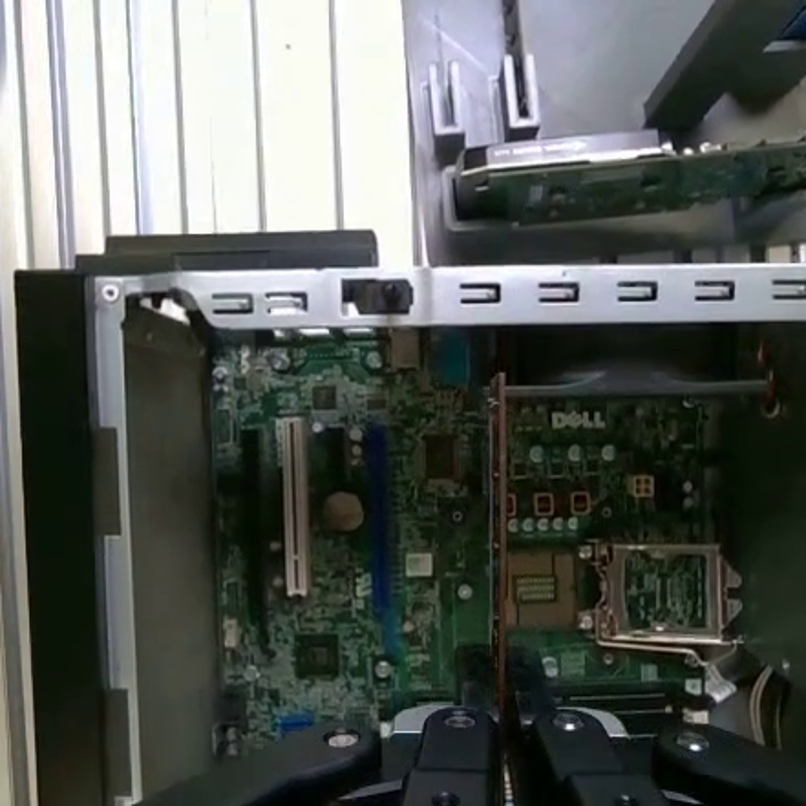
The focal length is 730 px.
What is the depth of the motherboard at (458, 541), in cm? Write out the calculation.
Real size ≈ 24.6 cm
Edge pixels: (216, 544), (709, 539)
Size in pixels = sqrt((709 - 216)^2 + (544 - 539)^2) = 493 px
Depth = focal length * real size / size in pixels = 730 * 24.6 / 493 = 36.4 cm
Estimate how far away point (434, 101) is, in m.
0.347
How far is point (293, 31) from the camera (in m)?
0.362
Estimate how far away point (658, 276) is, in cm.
20.0
